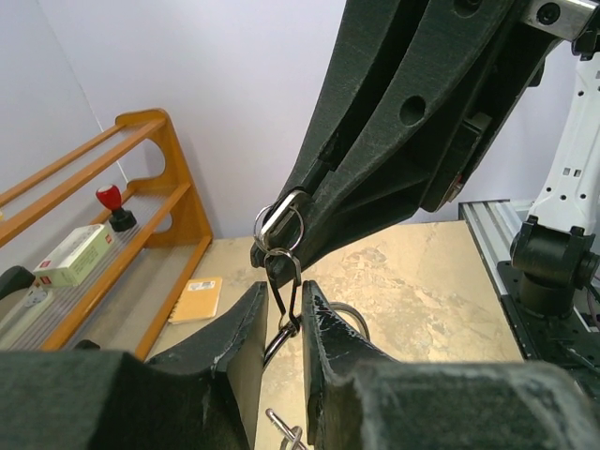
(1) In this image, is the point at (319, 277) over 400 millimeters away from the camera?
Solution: Yes
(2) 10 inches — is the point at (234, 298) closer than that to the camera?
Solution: No
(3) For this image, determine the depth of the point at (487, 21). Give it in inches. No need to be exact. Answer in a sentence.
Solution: The camera is separated from the point at (487, 21) by 4 inches.
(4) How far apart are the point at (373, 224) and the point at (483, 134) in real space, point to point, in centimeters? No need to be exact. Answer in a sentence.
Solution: In the real scene, the point at (373, 224) and the point at (483, 134) are separated by 6 centimeters, point to point.
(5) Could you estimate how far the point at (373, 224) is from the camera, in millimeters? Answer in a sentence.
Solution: The point at (373, 224) is at a depth of 163 millimeters.
